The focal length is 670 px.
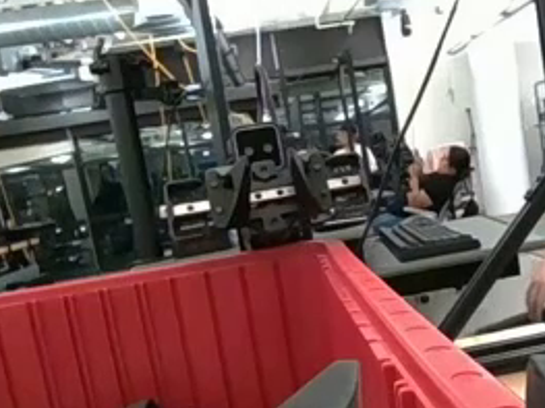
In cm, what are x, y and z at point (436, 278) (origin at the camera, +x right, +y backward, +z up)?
(30.6, -121.8, -13.8)

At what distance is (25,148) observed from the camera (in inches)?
255.62

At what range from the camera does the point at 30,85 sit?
6448 mm

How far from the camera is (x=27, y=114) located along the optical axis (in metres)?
6.49

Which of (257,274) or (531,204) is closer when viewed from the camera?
(257,274)

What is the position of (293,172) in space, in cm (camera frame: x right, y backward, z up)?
(2.0, -59.6, 2.6)

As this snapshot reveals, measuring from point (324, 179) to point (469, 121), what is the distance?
529.3cm

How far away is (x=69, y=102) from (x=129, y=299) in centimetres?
616.7

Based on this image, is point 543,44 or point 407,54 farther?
point 407,54

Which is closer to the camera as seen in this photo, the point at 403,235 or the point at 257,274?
the point at 257,274

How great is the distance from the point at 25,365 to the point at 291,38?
558.9 centimetres

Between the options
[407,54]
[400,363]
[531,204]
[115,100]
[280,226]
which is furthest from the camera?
[407,54]

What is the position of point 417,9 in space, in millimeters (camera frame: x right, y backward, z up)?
(1292, -5935, 1711)

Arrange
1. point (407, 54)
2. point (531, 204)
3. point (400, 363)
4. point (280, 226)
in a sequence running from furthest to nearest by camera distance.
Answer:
point (407, 54), point (531, 204), point (280, 226), point (400, 363)

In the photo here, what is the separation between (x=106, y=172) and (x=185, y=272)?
5963 mm

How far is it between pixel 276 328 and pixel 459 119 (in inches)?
211.01

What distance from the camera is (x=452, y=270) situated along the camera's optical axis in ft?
3.98

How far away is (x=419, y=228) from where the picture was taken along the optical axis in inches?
58.49

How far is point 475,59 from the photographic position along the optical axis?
18.383 ft

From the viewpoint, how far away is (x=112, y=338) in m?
0.64

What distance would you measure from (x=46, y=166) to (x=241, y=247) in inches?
241.08

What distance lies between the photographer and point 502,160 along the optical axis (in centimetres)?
547.6

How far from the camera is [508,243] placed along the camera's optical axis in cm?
75.0
